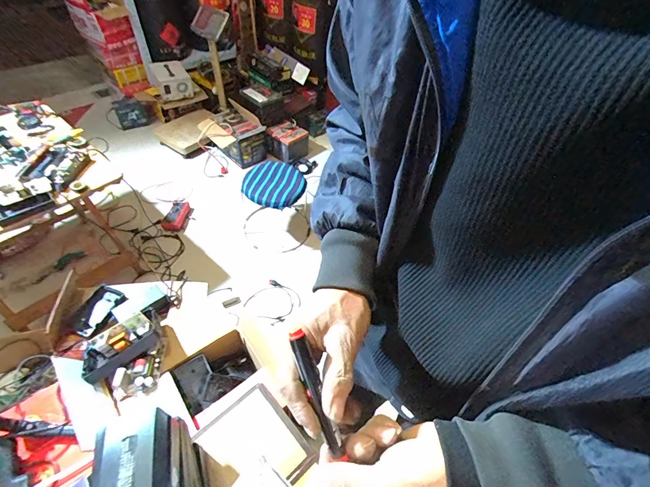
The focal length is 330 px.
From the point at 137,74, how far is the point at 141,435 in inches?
93.00

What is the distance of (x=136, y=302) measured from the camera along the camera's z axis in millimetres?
1084

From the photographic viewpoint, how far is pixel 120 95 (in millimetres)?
2083

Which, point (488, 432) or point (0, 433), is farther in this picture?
point (0, 433)

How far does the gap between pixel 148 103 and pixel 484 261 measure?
2.431 metres

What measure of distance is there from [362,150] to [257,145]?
1.800 meters

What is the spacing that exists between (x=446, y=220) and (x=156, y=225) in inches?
66.37

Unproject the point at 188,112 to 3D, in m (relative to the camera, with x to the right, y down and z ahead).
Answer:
(-0.963, -0.924, 2.344)

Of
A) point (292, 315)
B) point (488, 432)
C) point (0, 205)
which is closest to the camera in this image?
point (488, 432)

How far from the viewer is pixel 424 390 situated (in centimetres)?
46.3

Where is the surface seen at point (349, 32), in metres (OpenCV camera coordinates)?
(0.024, -0.206, 0.325)

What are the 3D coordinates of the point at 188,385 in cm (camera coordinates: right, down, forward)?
(-41.6, 43.2, 101.2)

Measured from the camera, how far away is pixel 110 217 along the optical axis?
1.654 meters

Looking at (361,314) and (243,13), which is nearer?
(361,314)

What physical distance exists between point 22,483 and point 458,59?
114.2 centimetres

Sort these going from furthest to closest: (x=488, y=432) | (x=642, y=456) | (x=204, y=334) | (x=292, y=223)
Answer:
(x=292, y=223), (x=204, y=334), (x=488, y=432), (x=642, y=456)

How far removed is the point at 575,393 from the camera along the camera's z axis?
0.201 metres

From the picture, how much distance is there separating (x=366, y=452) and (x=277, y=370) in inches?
32.18

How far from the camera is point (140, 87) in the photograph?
212.9 cm

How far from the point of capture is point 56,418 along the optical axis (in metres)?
0.894

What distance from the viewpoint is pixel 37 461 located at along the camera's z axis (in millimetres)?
809

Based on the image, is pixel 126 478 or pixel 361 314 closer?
pixel 361 314

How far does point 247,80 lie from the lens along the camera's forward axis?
7.650 ft
